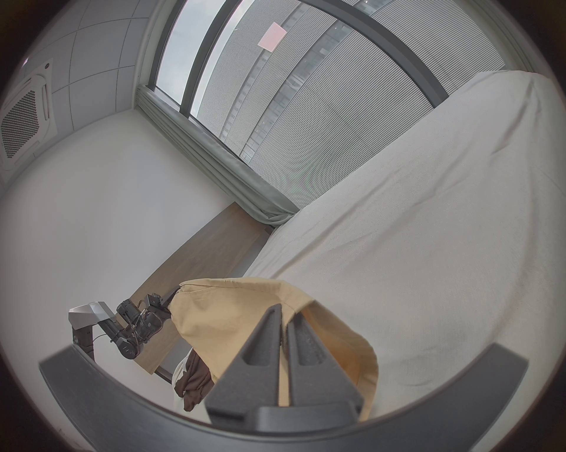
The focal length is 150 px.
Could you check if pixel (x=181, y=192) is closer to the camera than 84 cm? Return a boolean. False
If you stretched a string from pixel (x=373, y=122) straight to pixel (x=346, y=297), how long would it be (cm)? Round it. 104 cm
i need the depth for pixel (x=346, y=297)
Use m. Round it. 0.26 m
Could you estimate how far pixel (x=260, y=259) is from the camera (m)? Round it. 1.03 m
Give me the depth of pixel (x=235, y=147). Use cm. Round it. 125 cm
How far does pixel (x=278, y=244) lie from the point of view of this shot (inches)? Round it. 38 in
